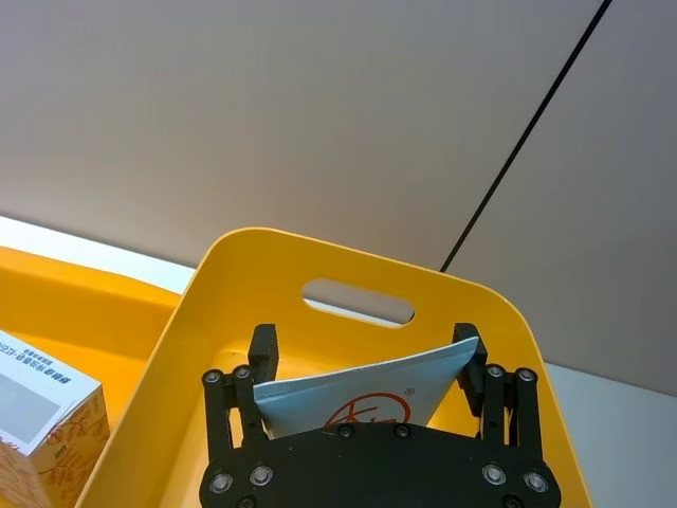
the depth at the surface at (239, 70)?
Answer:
The camera is 25.8 cm from the surface at (239, 70).
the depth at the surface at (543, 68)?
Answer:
The camera is 23.8 cm from the surface at (543, 68).
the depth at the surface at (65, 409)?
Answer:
The camera is 16.8 cm from the surface at (65, 409).
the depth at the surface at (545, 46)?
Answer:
The camera is 23.0 cm from the surface at (545, 46).
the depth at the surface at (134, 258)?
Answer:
The camera is 36.5 cm from the surface at (134, 258).
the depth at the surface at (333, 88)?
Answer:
The camera is 25.9 cm from the surface at (333, 88).
